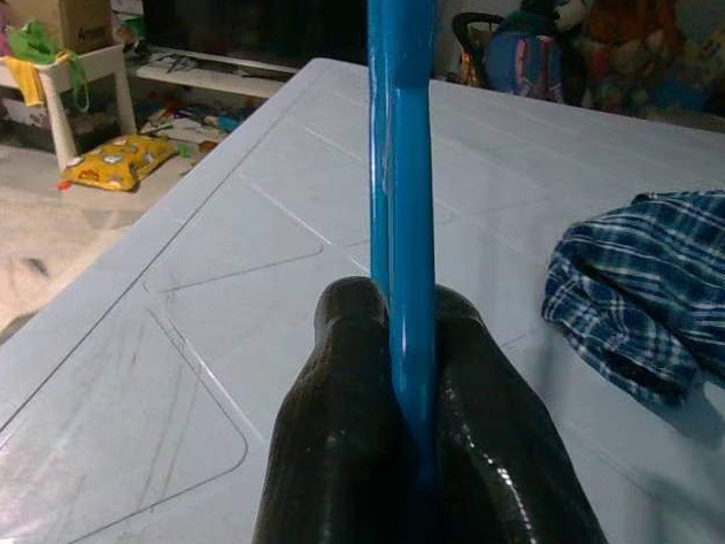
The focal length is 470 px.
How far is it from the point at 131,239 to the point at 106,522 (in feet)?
0.62

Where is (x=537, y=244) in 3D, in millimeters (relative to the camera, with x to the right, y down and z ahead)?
(149, -24, 397)

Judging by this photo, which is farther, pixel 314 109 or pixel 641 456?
pixel 314 109

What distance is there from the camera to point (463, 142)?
22.80 inches

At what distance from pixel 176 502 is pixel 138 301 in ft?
0.42

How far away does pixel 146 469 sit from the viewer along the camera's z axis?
0.19 metres

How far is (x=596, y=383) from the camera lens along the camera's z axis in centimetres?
27.6

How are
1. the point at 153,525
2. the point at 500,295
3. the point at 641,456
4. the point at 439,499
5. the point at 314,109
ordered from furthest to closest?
the point at 314,109 > the point at 500,295 > the point at 641,456 > the point at 153,525 > the point at 439,499

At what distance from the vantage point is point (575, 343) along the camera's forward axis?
0.28 meters

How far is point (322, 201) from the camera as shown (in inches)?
15.76

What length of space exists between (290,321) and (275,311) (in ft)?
0.04

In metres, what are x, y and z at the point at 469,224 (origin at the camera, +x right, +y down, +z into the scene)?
(0.094, -0.042, 0.411)

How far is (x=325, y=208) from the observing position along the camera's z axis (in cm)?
39.1

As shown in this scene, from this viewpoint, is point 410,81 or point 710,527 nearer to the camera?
point 410,81

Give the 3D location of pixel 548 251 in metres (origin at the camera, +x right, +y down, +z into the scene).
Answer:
(0.156, -0.017, 0.389)

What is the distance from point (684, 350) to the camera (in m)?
0.24

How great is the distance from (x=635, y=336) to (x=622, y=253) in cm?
4.9

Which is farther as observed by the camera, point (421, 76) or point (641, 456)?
point (641, 456)

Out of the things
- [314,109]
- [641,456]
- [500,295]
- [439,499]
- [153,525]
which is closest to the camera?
[439,499]

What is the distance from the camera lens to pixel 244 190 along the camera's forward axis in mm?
400

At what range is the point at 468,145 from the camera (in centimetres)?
57.0

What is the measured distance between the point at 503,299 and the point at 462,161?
9.69 inches

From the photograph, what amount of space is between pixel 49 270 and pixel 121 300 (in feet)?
3.83
